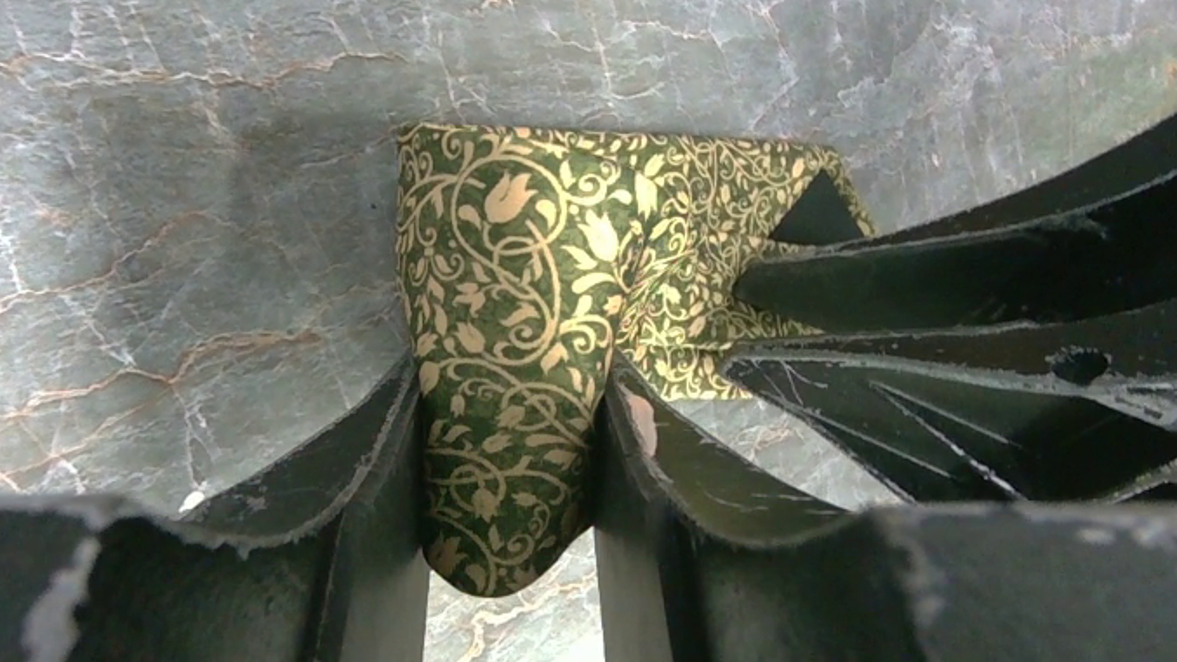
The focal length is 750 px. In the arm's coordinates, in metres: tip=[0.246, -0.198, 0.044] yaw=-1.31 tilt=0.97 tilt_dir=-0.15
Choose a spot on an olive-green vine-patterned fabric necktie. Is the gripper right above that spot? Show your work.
Olive-green vine-patterned fabric necktie: pixel (579, 237)
Spot straight below the gripper: (439, 341)
Gap right in the picture ≈ -0.013 m (measured parallel to the ground, though from here the point appears right of the landing spot)
Gap up in the picture ≈ 0.023 m
Picture right, in the arm's axes = (cos(yaw), sin(yaw)) = (cos(-1.31), sin(-1.31)) = (0.258, -0.966)
Picture up, in the arm's axes = (-sin(yaw), cos(yaw)) = (0.966, 0.258)
Move = gap right × picture right + gap up × picture up = -0.013 × (0.258, -0.966) + 0.023 × (0.966, 0.258) = (0.019, 0.018) m
Goal = tip + move = (0.246, -0.198) + (0.019, 0.018) = (0.265, -0.180) m
Distance to move = √(0.019² + 0.018²) = 0.026 m
Lined up (within 0.02 m)? 0.026 ≥ 0.02, so no
